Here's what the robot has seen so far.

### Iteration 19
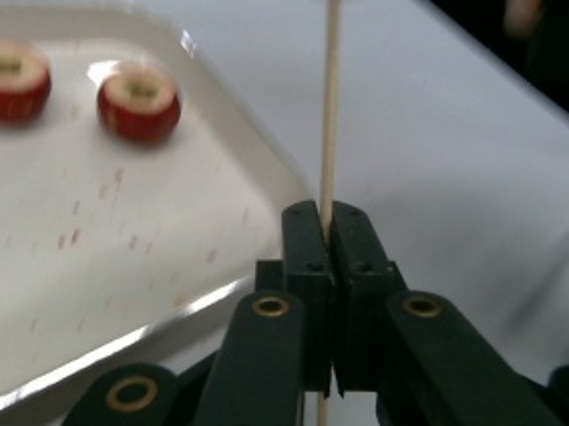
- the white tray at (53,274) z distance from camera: 128 mm
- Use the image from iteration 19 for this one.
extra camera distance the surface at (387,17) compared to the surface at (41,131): 213 mm

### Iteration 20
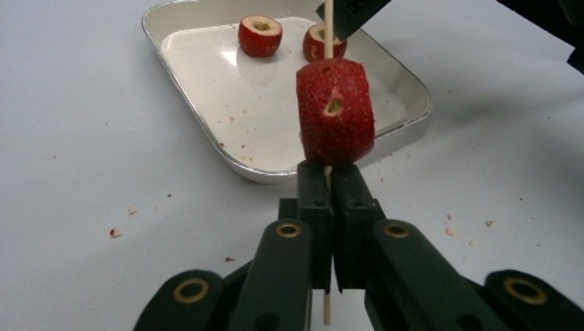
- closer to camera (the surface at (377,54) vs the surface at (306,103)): The surface at (306,103)
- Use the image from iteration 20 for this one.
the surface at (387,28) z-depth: 287 mm
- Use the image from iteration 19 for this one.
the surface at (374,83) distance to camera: 289 mm
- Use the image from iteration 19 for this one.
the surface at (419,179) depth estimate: 238 mm
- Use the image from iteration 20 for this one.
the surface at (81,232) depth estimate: 119 mm
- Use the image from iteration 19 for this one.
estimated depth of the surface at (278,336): 63 mm
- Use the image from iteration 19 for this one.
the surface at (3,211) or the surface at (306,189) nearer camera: The surface at (3,211)
